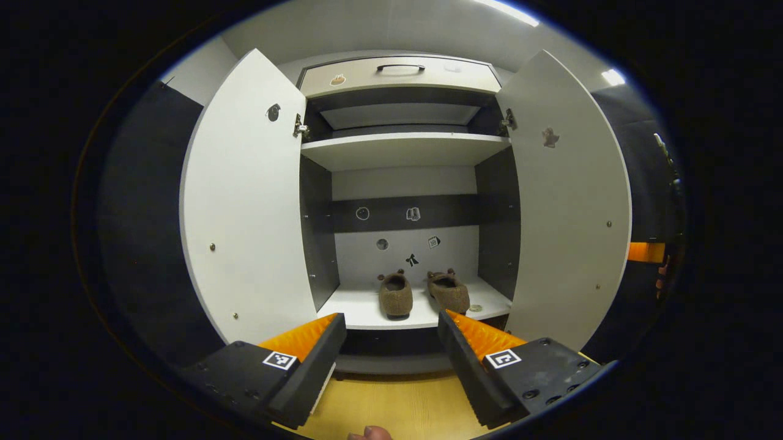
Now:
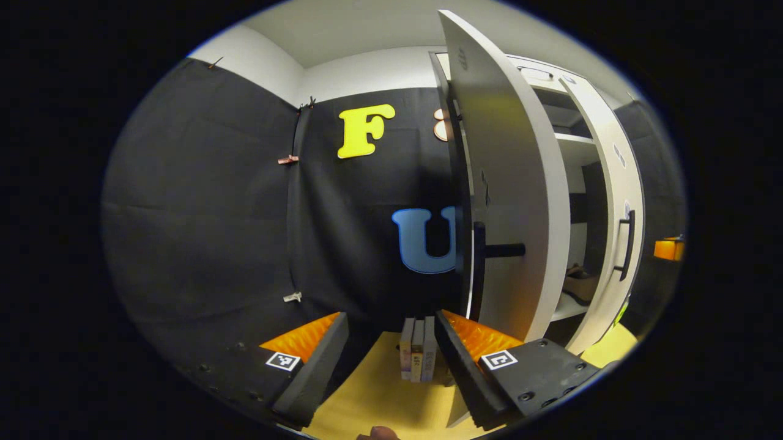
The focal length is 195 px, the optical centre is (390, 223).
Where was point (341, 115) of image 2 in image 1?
hidden
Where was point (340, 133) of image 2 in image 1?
hidden
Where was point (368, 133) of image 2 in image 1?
hidden
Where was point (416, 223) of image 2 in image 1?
hidden
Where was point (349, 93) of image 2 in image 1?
hidden
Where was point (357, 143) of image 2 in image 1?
hidden
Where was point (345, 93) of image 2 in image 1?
hidden
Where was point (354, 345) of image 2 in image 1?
hidden
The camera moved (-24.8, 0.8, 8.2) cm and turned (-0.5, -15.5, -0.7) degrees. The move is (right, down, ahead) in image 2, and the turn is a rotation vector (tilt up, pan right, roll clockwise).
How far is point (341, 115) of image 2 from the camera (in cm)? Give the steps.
In image 1: hidden, so can't triangulate
Estimated depth ≈ 85.3 cm
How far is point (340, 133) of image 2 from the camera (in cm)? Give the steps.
In image 1: hidden, so can't triangulate
Estimated depth ≈ 85.2 cm
